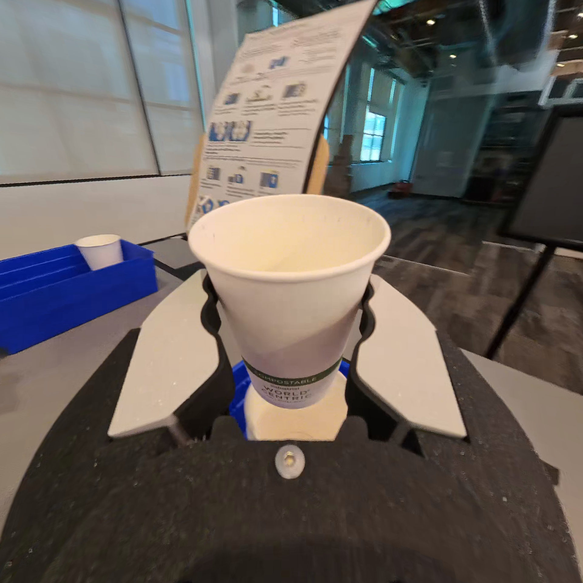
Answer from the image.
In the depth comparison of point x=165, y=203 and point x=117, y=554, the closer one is point x=117, y=554.
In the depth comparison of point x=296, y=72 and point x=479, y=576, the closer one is point x=479, y=576.
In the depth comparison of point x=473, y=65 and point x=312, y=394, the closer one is point x=312, y=394.
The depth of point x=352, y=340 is 18 inches.
